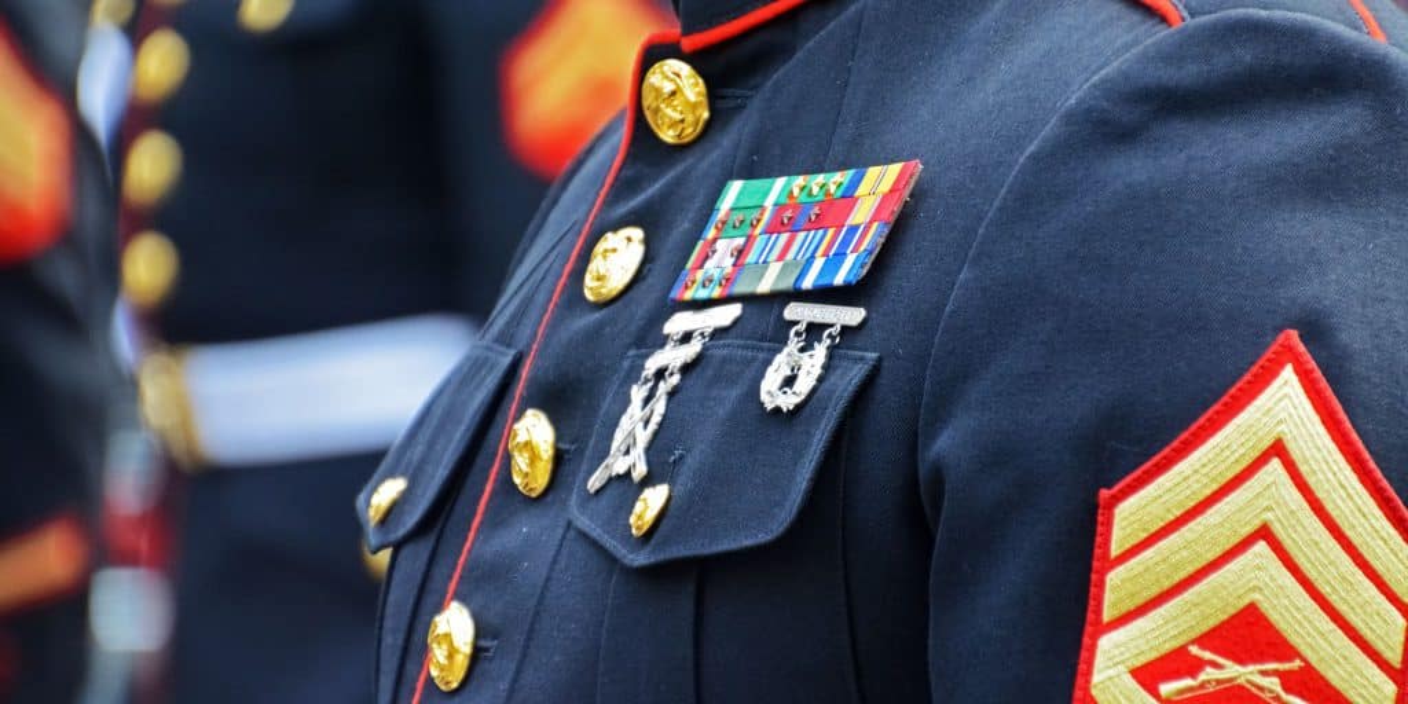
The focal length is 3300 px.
From end to end, how long is the silver marksmanship badge at pixel 657,391, in inches? Number only. -> 2.6
how far away is the silver marksmanship badge at pixel 657,391 from the camera in this shot
(Unit: inches) Number only. -> 38.7
